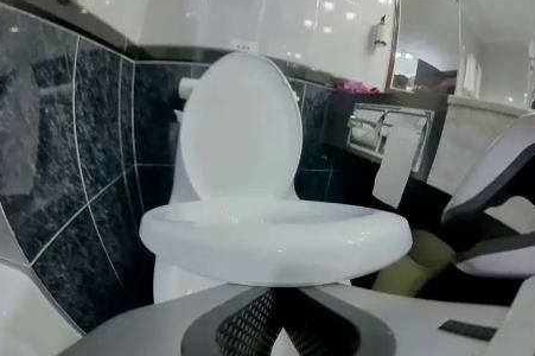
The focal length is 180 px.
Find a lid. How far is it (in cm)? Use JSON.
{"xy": [242, 119], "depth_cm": 49.7}
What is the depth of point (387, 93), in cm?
48.2
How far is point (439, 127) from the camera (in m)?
0.343
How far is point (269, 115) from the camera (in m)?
0.522
